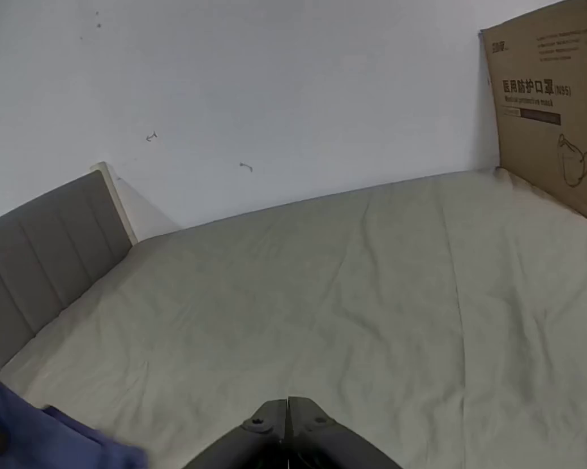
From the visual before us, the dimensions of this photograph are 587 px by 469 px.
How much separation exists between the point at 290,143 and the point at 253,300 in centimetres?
68.1

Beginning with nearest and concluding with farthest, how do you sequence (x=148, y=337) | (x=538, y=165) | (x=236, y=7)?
1. (x=148, y=337)
2. (x=538, y=165)
3. (x=236, y=7)

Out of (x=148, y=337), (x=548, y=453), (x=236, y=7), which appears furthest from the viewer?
(x=236, y=7)

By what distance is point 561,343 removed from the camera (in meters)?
0.294

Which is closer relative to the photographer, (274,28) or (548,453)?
(548,453)

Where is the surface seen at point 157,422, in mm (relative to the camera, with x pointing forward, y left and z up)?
(355, 184, -248)

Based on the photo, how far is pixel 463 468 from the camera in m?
0.212

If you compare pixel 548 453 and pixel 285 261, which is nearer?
pixel 548 453

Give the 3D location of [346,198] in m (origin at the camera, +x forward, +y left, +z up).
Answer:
(1.030, -0.172, 0.116)

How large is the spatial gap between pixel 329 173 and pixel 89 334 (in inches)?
35.55

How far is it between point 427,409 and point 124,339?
56.7 cm

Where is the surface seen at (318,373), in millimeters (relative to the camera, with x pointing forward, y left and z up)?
(381, -32, -176)

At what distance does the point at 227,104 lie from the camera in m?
1.076

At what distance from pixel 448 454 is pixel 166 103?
126.9 cm

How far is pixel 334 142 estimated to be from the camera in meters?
1.089

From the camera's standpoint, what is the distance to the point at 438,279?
0.497 meters

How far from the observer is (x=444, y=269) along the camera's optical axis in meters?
0.520

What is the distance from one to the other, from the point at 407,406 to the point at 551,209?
2.101ft

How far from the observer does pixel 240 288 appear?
654 millimetres

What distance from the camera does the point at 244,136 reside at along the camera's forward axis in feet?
3.659

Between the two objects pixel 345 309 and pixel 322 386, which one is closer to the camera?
pixel 322 386

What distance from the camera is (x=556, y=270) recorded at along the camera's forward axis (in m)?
0.418

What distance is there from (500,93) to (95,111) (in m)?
1.521
